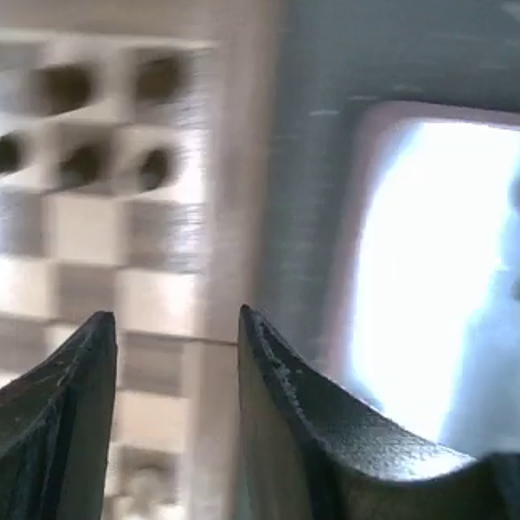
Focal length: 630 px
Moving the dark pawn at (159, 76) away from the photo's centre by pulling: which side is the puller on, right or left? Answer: left
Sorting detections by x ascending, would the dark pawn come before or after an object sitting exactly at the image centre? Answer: before
